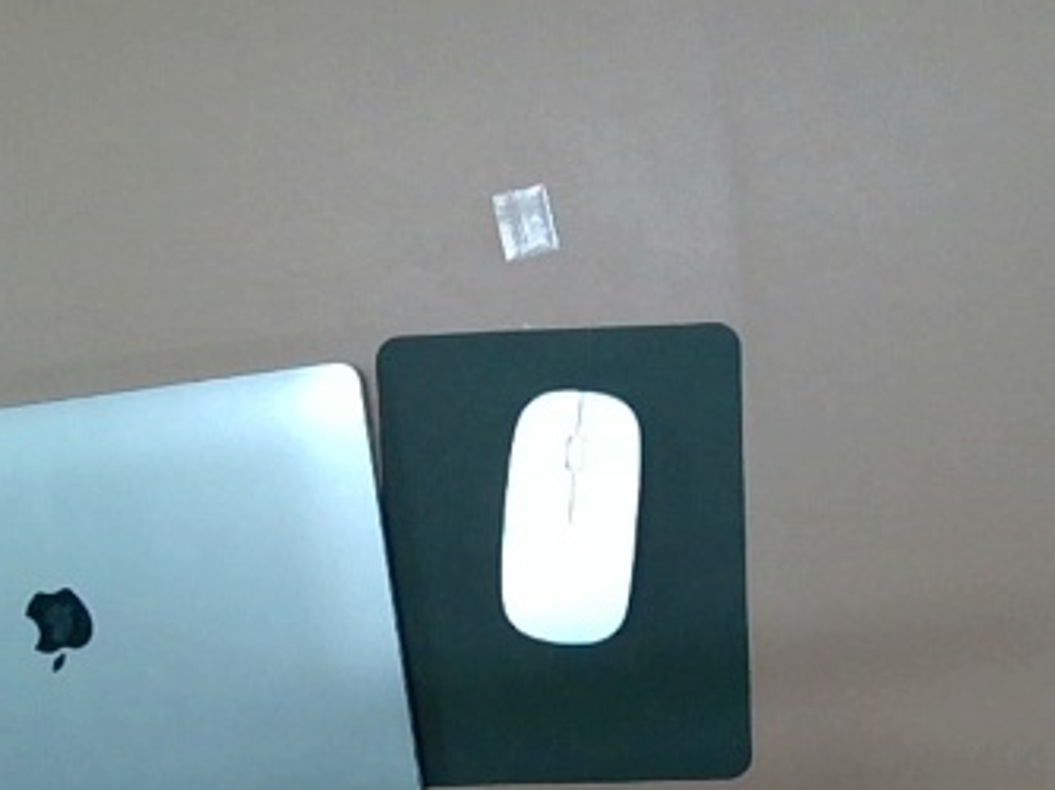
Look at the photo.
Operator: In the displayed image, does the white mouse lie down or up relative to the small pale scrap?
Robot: Down.
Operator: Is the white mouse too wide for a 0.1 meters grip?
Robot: No.
